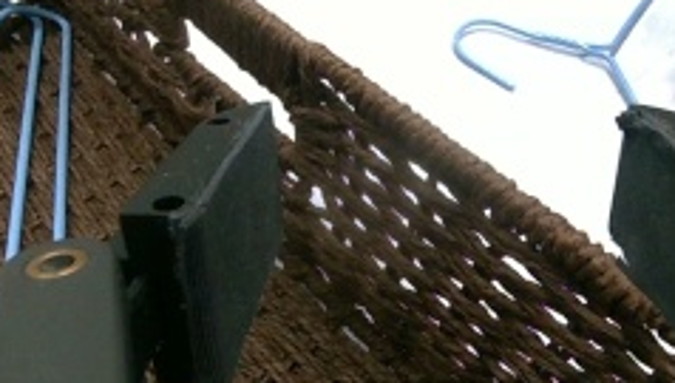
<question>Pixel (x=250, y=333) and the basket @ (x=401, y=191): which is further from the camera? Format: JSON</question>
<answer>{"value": "pixel (x=250, y=333)"}</answer>
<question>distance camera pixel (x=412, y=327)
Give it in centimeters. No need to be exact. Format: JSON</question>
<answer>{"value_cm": 21}</answer>
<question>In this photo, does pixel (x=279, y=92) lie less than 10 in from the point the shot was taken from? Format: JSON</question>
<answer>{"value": true}</answer>
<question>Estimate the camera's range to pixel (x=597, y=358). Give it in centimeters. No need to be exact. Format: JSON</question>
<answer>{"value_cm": 15}</answer>
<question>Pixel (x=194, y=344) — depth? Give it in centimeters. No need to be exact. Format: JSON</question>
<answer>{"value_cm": 8}</answer>
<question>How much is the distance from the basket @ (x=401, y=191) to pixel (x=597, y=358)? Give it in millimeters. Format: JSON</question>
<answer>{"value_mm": 73}</answer>
